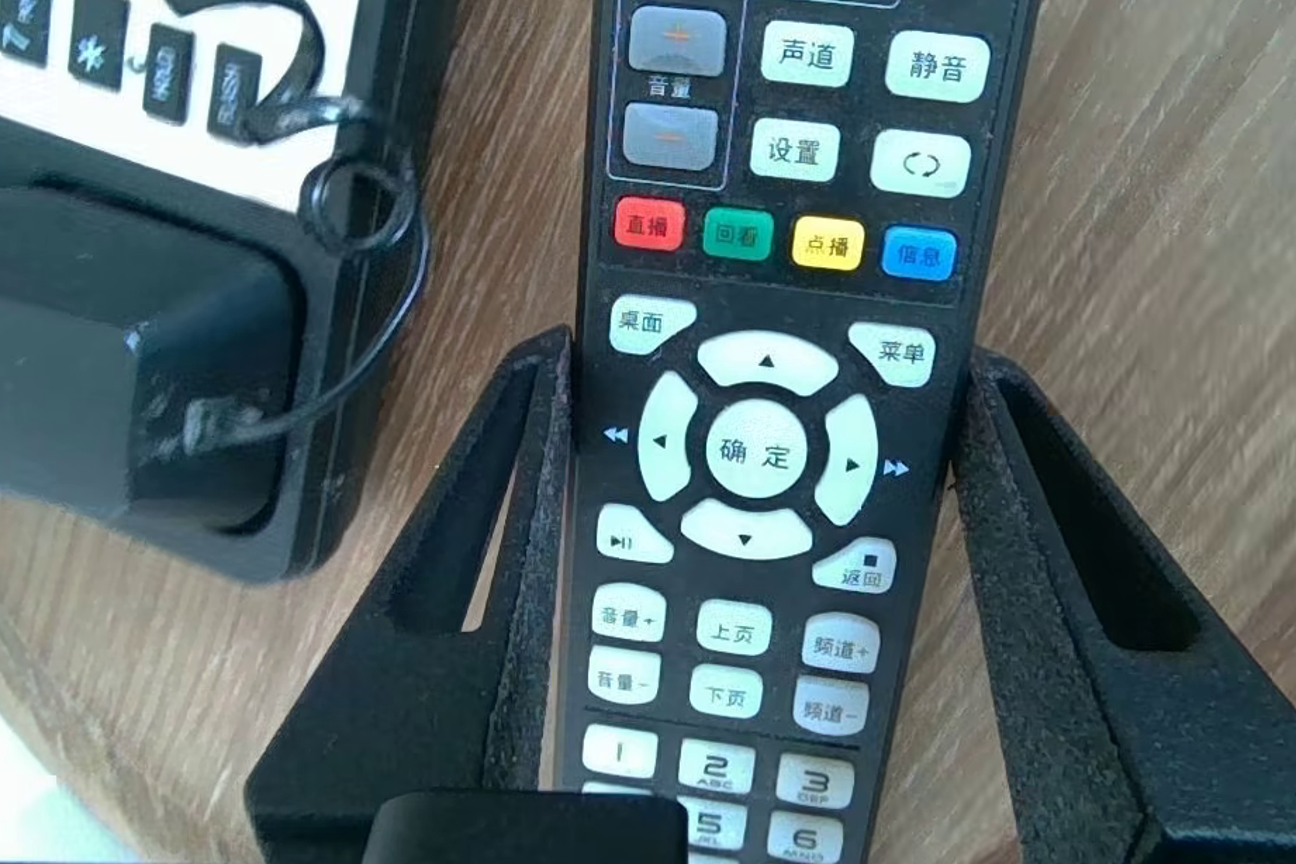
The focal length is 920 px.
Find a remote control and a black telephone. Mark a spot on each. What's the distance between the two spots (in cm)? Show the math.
Remote control: pixel (771, 227), depth ≈ 11.4 cm
Black telephone: pixel (68, 45), depth ≈ 15.5 cm
Gap in the image plane ≈ 12.3 cm
Depth gap = 15.5 - 11.4 = 4.1 cm
Straight-line distance = √(gap in the image plane² + depth gap²) = √(12.3² + 4.1²) = 13.0 cm
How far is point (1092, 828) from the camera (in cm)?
7.5
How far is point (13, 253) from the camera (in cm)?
14.1
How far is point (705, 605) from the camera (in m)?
0.130
